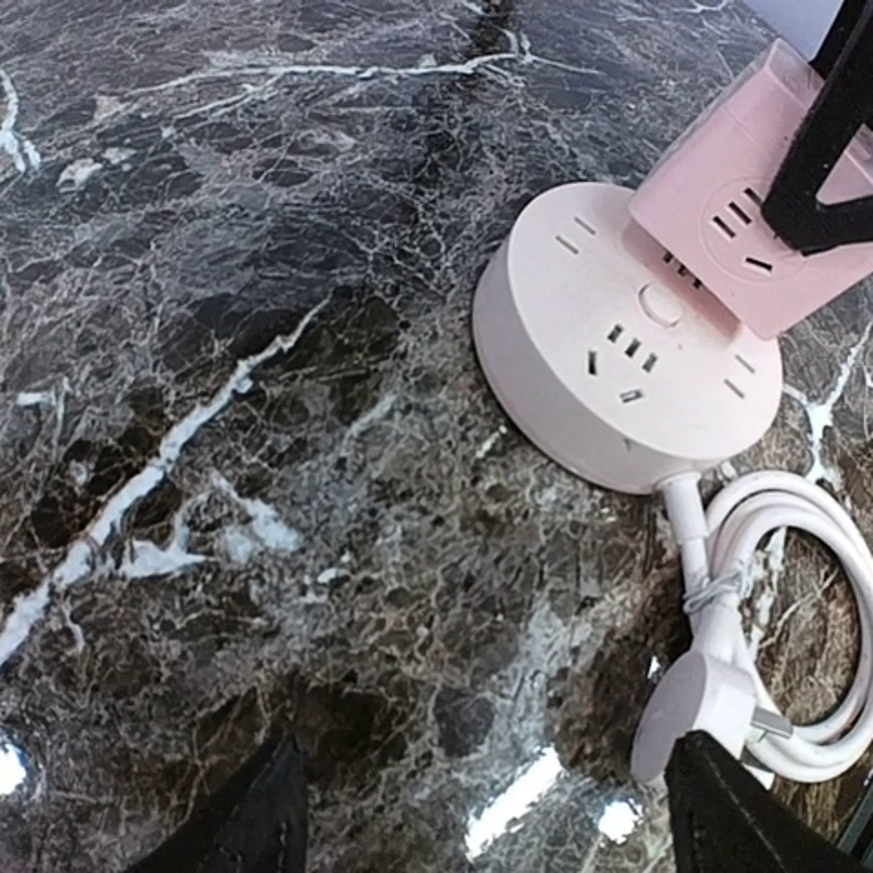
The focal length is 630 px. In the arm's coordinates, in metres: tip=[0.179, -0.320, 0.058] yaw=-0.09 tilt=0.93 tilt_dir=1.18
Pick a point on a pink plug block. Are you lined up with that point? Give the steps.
Pink plug block: pixel (701, 200)
Spot straight below the gripper: (420, 755)
Offset right in the image: about 0.054 m
Offset up in the image: about 0.129 m
Image right, in the arm's axes = (cos(yaw), sin(yaw)) = (cos(-0.09), sin(-0.09)) = (0.996, -0.090)
Image up, in the arm's axes = (-sin(yaw), cos(yaw)) = (0.090, 0.996)
Move = offset right * image right + offset up * image up = 0.054 * (0.996, -0.090) + 0.129 * (0.090, 0.996) = (0.065, 0.124) m
Goal = tip + move = (0.179, -0.320) + (0.065, 0.124) = (0.244, -0.196) m
Length of the move = sqrt(0.065^2 + 0.124^2) = 0.140 m
Lined up (within 0.02 m)? 0.140 >= 0.02, so no
